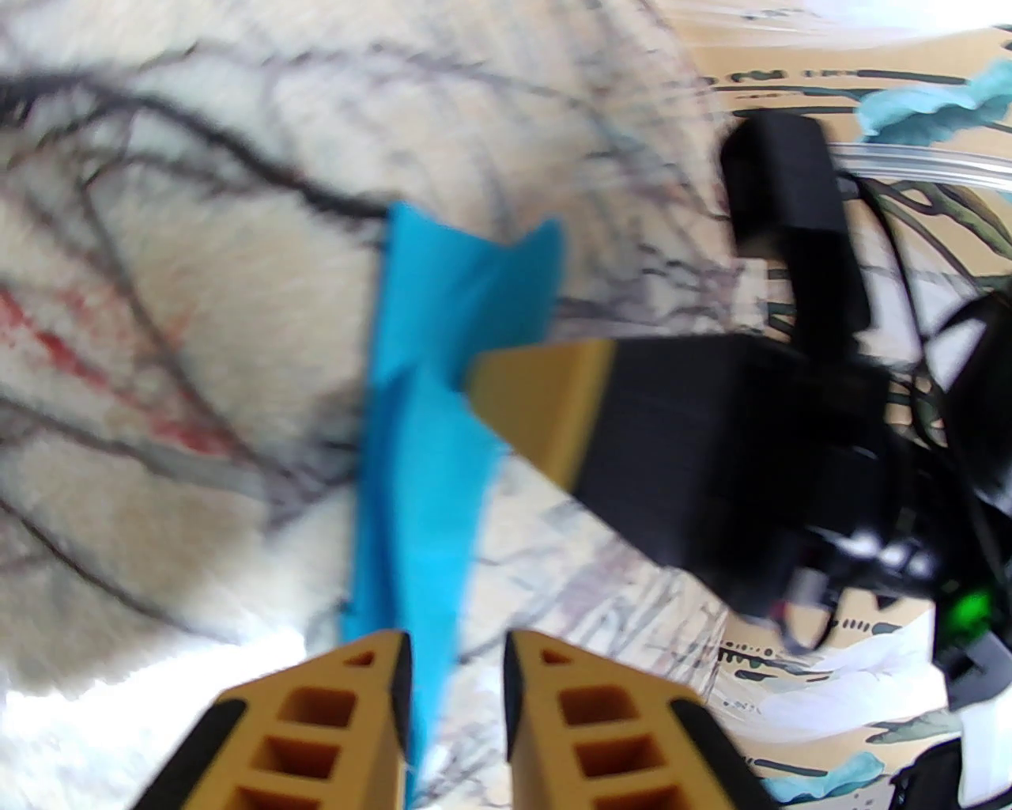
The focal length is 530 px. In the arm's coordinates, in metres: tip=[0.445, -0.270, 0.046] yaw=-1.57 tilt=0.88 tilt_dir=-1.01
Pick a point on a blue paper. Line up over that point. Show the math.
Blue paper: at (458, 297)
Spot straight below the gripper: (318, 577)
Gap right in the picture ≈ 0.044 m
Gap up in the picture ≈ 0.069 m
Picture right, in the arm's axes = (cos(yaw), sin(yaw)) = (cos(-1.57), sin(-1.57)) = (0.001, -1.000)
Picture up, in the arm's axes = (-sin(yaw), cos(yaw)) = (1.000, 0.001)
Move = gap right * picture right + gap up * picture up = 0.044 * (0.001, -1.000) + 0.069 * (1.000, 0.001) = (0.069, -0.044) m
Target = tip + move = (0.445, -0.270) + (0.069, -0.044) = (0.514, -0.314) m
Length of the move = sqrt(0.069^2 + (-0.044)^2) = 0.082 m
Lined up to begin with (within 0.02 m)? 0.082 >= 0.02, so no
